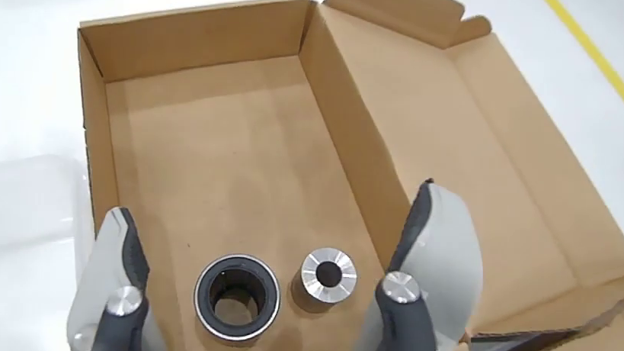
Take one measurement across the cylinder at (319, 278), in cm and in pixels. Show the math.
True size ≈ 3.8 cm
Edge pixels: (300, 268), (349, 295)
Apparent size = √((349 - 300)² + (295 - 268)²) = 56 px
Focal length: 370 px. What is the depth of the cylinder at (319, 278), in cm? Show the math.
Depth = focal length × true size / apparent size = 370 × 3.8 / 56 = 25.1 cm
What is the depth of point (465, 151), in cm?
33.7
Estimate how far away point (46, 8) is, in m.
0.39
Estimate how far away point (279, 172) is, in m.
0.34
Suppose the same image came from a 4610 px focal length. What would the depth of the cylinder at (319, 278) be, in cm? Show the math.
Depth = focal length × true size / apparent size = 4610 × 3.8 / 56 = 312.8 cm
